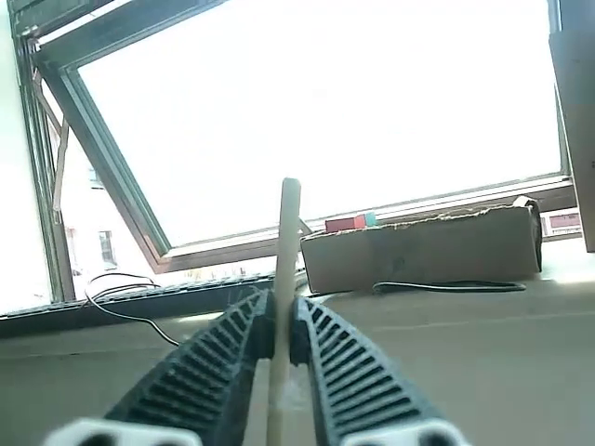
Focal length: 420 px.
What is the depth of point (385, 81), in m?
0.642
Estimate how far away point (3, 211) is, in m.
0.607
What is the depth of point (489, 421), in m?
0.333
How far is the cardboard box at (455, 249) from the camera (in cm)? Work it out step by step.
Real size ≈ 17.9 cm
Opposite edges: (308, 276), (540, 234)
Size in pixels = √((540 − 308)² + (276 − 234)²) = 236 px
Distance from the camera = focal length × real size ÷ size in pixels = 420 × 17.9 ÷ 236 = 31.9 cm
